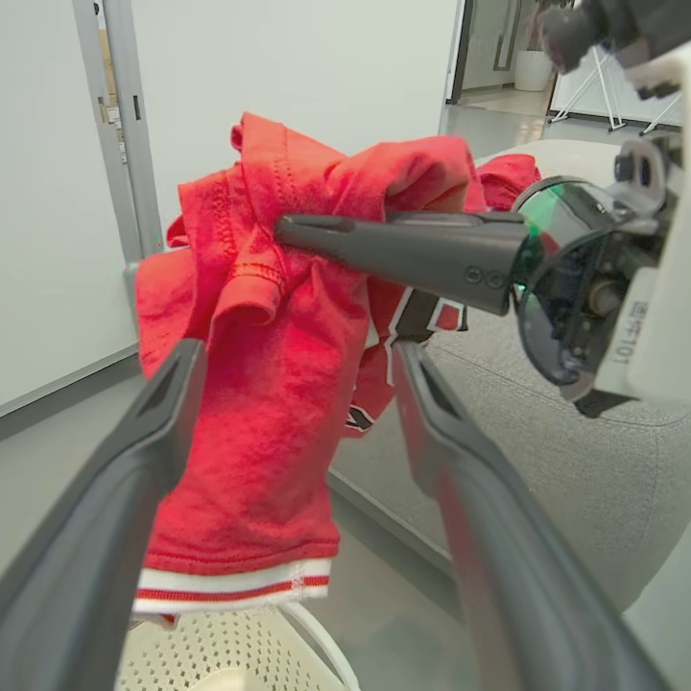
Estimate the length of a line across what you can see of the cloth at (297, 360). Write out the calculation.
Physical size ≈ 17.9 cm
Endpoints: (268, 604), (323, 145)
Size in the image = sqrt((323 - 268)^2 + (604 - 145)^2) = 462 px
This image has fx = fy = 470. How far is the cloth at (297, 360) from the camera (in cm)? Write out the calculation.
Distance from the camera = focal length * physical size / size in the image = 470 * 17.9 / 462 = 18.2 cm
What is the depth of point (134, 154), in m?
0.77
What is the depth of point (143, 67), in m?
0.72
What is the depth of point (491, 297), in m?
0.14
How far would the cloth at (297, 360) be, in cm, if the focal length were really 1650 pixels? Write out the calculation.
Distance from the camera = focal length * physical size / size in the image = 1650 * 17.9 / 462 = 63.9 cm
